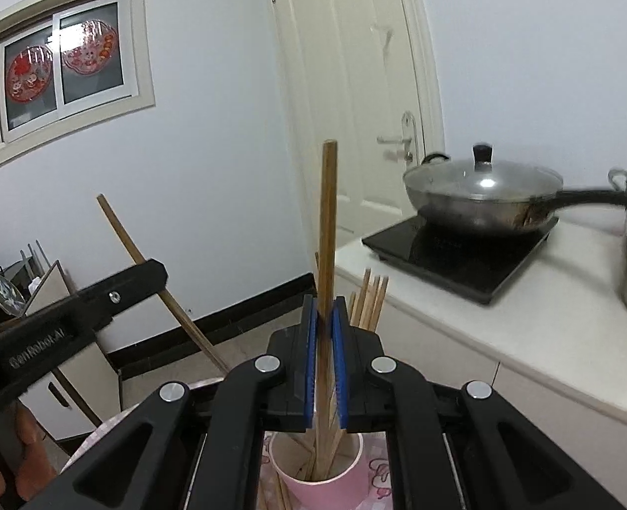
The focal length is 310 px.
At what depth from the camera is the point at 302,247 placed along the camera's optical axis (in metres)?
1.864

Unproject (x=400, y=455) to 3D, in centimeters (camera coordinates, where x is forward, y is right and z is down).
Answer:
(5.2, 1.7, 4.2)

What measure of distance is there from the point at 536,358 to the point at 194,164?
4.999 ft

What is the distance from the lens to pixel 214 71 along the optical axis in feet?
4.224

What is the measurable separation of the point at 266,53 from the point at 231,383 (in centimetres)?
172.4

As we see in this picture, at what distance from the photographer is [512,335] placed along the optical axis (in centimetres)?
32.7

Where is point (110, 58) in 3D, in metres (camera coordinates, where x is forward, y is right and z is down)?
(1.062, -1.049, -0.963)

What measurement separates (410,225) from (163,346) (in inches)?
60.81

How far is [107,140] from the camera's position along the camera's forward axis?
1143 millimetres

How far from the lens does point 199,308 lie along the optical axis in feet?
5.372

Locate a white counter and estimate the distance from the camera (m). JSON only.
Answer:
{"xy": [547, 327], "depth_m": 0.315}

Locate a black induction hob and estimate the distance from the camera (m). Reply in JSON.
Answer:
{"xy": [458, 253], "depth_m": 0.465}

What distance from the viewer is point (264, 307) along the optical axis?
6.027 feet

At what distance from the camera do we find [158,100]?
1.209m

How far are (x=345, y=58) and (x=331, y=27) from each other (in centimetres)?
16.1

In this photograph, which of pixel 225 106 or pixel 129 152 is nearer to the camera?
pixel 129 152

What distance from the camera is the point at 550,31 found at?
1.275 ft

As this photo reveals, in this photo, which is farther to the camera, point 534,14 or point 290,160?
point 290,160

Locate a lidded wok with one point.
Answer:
[482,193]

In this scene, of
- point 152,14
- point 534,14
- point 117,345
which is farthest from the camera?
point 117,345
